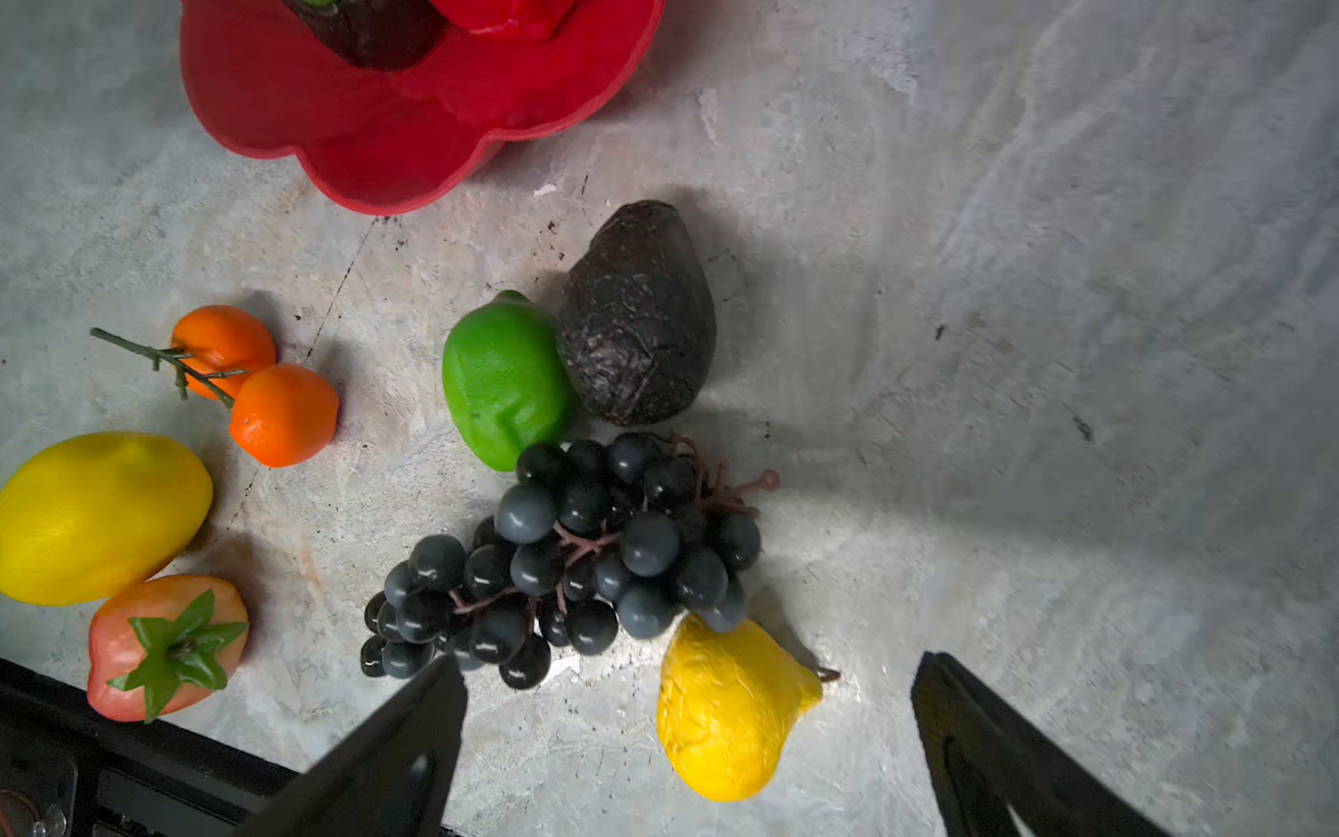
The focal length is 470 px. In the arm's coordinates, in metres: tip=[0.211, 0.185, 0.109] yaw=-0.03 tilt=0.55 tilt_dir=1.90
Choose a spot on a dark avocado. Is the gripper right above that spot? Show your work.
Dark avocado: at (639, 312)
Where the gripper would land: (717, 596)
Error right in the image ≈ -0.025 m
Error up in the image ≈ 0.082 m
Image right, in the arm's axes = (cos(yaw), sin(yaw)) = (cos(-0.03), sin(-0.03)) = (1.000, -0.030)
Image up, in the arm's axes = (-sin(yaw), cos(yaw)) = (0.030, 1.000)
Move = error right × image right + error up × image up = -0.025 × (1.000, -0.030) + 0.082 × (0.030, 1.000) = (-0.023, 0.083) m
Target = tip + move = (0.211, 0.185) + (-0.023, 0.083) = (0.188, 0.268) m
Distance to move = √((-0.023)² + 0.083²) = 0.086 m
Lined up (within 0.02 m)? 0.086 ≥ 0.02, so no
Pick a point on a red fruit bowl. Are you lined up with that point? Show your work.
Red fruit bowl: at (388, 137)
Where the gripper would land: (717, 596)
Error right in the image ≈ -0.153 m
Error up in the image ≈ 0.169 m
Image right, in the arm's axes = (cos(yaw), sin(yaw)) = (cos(-0.03), sin(-0.03)) = (1.000, -0.030)
Image up, in the arm's axes = (-sin(yaw), cos(yaw)) = (0.030, 1.000)
Move = error right × image right + error up × image up = -0.153 × (1.000, -0.030) + 0.169 × (0.030, 1.000) = (-0.148, 0.174) m
Target = tip + move = (0.211, 0.185) + (-0.148, 0.174) = (0.063, 0.359) m
Distance to move = √((-0.148)² + 0.174²) = 0.228 m
Lined up (within 0.02 m)? 0.228 ≥ 0.02, so no
